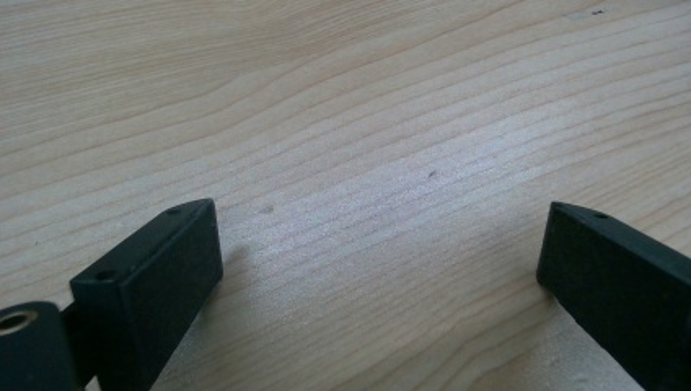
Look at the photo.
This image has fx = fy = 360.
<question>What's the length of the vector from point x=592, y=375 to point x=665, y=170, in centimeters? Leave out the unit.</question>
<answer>7.5</answer>
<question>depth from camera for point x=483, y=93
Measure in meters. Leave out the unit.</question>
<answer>0.129</answer>
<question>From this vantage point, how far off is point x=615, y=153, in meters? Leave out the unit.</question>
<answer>0.120</answer>
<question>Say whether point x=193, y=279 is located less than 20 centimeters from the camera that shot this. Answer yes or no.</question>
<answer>Yes.</answer>
